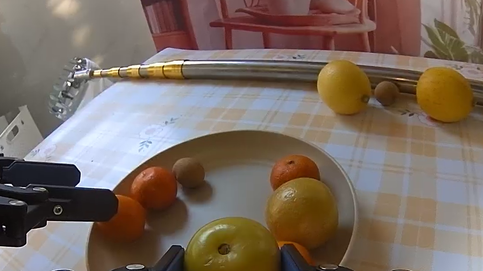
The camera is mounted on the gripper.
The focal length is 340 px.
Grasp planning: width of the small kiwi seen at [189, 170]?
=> 2.9cm.
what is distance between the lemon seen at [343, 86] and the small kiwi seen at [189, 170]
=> 17.2cm.
